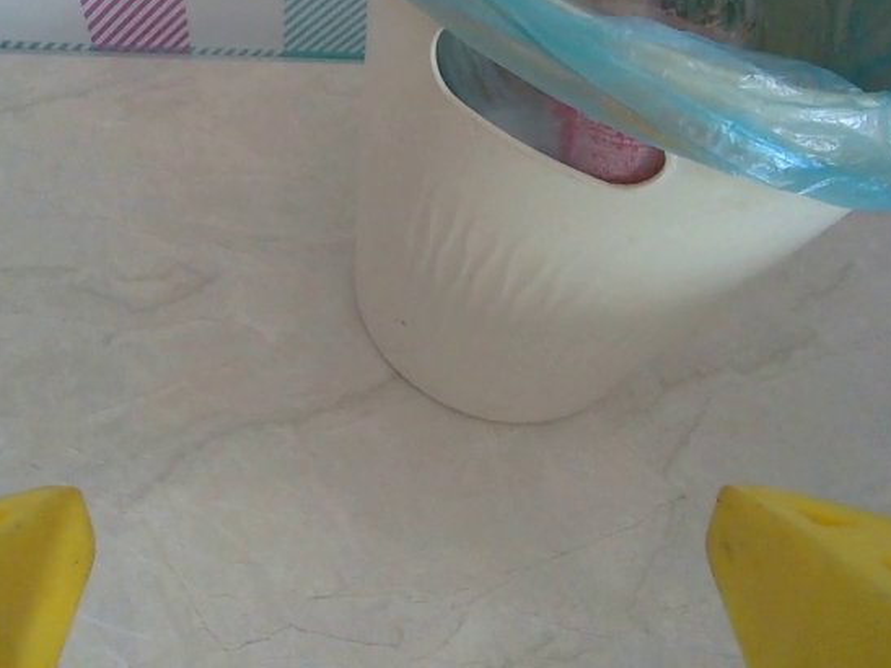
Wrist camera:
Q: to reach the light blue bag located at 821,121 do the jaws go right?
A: Yes.
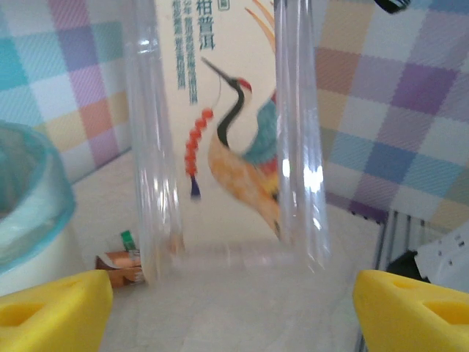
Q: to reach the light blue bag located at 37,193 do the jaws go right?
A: No.
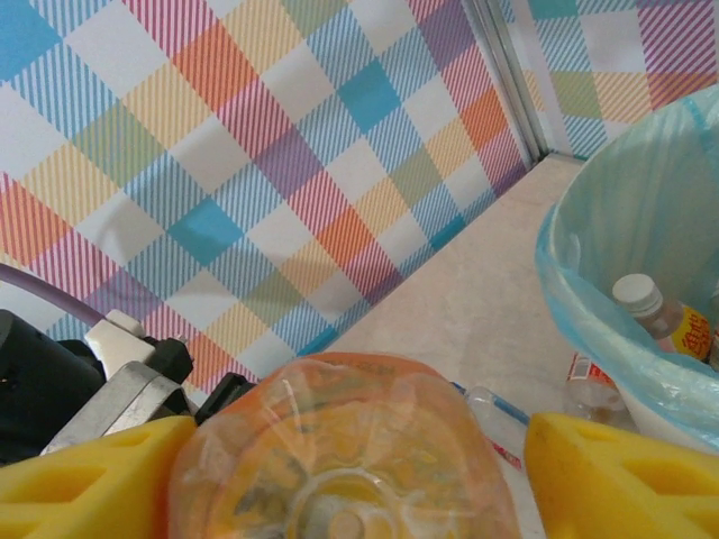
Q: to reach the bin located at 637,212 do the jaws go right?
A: Yes.
